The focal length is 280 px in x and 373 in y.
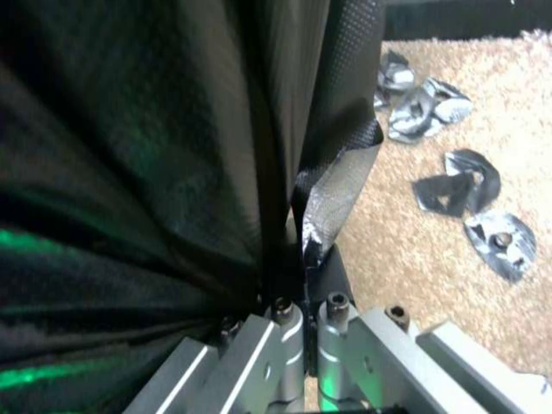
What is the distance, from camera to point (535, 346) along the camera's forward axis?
25.1cm

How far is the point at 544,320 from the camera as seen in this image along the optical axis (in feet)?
0.841

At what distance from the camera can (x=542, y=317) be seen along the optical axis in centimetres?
25.8

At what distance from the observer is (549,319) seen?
0.839 feet
